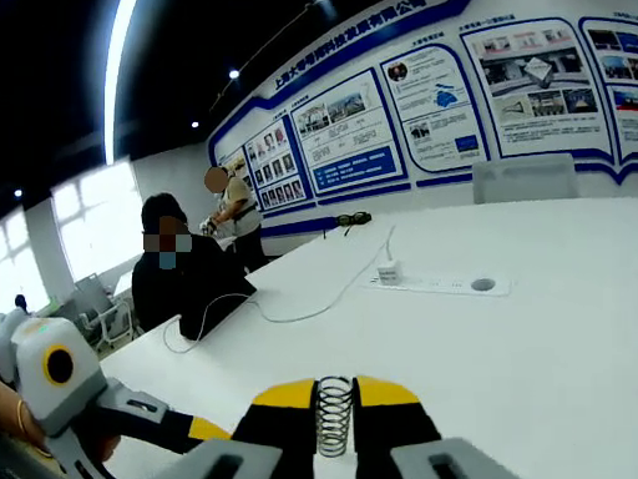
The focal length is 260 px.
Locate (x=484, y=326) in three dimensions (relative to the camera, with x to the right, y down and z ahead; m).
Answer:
(0.203, 0.105, 0.264)

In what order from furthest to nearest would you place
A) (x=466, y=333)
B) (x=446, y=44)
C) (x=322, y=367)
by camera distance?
1. (x=446, y=44)
2. (x=322, y=367)
3. (x=466, y=333)

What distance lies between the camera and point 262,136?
3324 millimetres

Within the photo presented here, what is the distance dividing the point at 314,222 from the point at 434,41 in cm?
244.3

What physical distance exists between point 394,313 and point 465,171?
189.5cm

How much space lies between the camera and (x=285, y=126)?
9.729 feet

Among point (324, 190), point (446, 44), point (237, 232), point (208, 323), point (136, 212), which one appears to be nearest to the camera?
point (208, 323)

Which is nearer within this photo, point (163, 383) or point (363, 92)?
point (163, 383)

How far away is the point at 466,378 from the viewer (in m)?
0.20

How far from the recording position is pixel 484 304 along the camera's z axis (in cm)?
30.2

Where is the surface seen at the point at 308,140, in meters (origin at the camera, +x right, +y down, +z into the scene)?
(-0.130, -1.117, 2.807)

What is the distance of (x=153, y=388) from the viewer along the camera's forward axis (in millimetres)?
328

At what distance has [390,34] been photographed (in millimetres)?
1687

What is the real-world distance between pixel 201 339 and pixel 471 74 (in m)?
2.21

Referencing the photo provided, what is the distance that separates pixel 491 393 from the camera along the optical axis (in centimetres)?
17.0

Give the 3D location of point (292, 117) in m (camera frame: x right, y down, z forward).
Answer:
(-0.330, -1.429, 2.842)

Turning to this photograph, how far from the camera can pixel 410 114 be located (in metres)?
1.93

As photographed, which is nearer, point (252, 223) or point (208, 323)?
point (208, 323)

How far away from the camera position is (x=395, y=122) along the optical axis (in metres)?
2.05

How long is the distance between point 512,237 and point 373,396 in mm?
567

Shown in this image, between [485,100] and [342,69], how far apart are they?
1.37 metres

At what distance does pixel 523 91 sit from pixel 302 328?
2.06 metres
